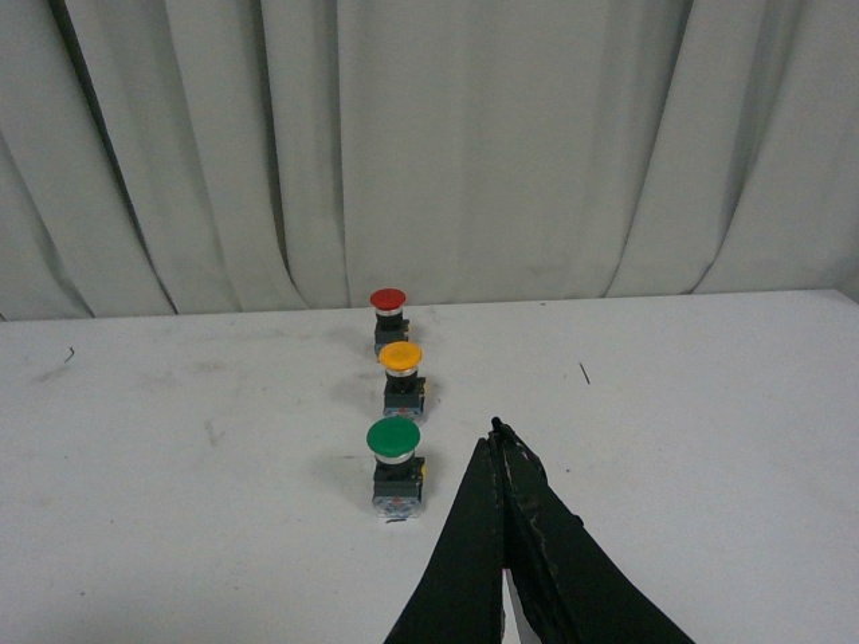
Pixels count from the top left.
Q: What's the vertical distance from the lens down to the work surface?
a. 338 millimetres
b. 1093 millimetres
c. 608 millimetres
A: a
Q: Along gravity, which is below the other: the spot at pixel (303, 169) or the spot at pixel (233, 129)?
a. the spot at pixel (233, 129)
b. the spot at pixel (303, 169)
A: b
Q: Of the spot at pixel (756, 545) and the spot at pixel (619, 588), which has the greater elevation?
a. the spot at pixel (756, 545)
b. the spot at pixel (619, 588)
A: b
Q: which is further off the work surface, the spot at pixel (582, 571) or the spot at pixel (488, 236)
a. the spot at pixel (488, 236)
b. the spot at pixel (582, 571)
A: b
